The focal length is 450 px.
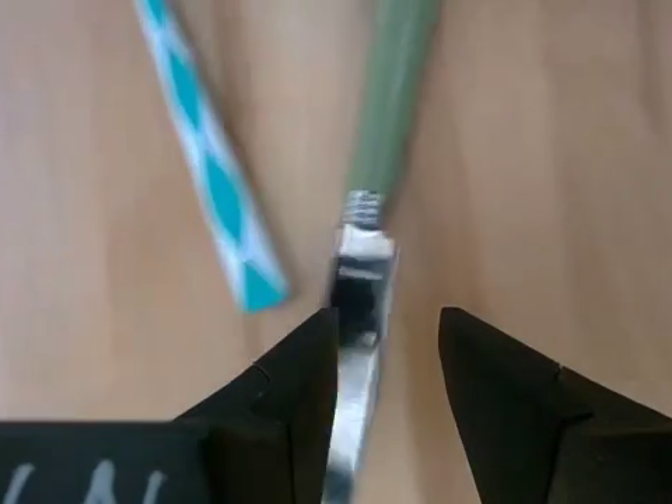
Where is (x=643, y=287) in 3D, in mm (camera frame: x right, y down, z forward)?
(77, 9, 111)

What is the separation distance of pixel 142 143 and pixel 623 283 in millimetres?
145

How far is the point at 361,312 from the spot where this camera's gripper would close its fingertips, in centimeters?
1.4

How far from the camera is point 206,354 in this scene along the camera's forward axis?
5.47 inches

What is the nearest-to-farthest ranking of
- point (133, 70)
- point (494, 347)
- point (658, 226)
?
point (494, 347) → point (658, 226) → point (133, 70)

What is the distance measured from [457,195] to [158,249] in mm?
92

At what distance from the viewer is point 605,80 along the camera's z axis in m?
0.114

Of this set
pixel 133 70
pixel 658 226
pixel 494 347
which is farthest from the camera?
pixel 133 70

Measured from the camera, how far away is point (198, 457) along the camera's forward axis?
0.116 feet

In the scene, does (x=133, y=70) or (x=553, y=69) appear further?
(x=133, y=70)

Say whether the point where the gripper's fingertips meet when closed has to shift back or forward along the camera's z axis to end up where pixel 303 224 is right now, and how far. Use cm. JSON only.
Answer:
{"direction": "forward", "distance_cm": 2.3}

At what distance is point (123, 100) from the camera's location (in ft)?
0.485

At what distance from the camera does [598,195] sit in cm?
11.3

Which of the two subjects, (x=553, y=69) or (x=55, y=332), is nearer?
(x=553, y=69)

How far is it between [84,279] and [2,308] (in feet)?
0.116

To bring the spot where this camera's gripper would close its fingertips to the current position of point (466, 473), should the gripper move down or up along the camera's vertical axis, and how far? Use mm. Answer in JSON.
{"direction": "down", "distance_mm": 39}

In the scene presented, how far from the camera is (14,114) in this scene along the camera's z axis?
0.520ft

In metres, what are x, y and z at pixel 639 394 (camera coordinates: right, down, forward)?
(0.076, 0.036, 0.110)

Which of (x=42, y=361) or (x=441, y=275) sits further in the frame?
(x=42, y=361)

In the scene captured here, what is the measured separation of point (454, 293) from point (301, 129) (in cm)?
6.4

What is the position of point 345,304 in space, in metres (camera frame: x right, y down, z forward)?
(0.002, 0.014, 0.121)

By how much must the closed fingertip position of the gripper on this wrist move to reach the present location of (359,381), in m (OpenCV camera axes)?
(-0.007, 0.014, 0.011)

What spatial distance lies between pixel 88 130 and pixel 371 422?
0.129m

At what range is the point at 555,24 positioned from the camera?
0.383 feet

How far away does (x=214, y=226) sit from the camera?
0.128 meters

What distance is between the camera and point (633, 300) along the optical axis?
111 mm

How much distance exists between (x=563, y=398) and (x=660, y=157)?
0.081 m
